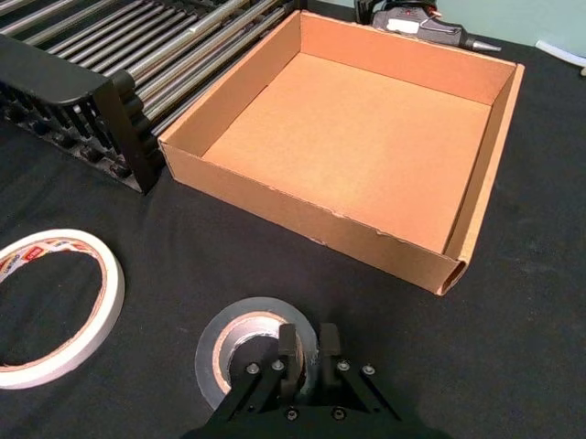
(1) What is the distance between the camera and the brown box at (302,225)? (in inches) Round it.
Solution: It's roughly 9 in from the lens.
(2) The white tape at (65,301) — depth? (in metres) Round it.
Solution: Looks like 0.21 m.
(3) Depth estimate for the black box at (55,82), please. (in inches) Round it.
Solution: About 8 in from the camera.
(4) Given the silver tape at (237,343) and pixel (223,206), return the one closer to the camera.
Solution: The silver tape at (237,343), I think.
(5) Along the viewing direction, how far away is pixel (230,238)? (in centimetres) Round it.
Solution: Pixel (230,238) sits about 24 cm away.
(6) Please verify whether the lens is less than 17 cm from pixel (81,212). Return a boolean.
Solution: false
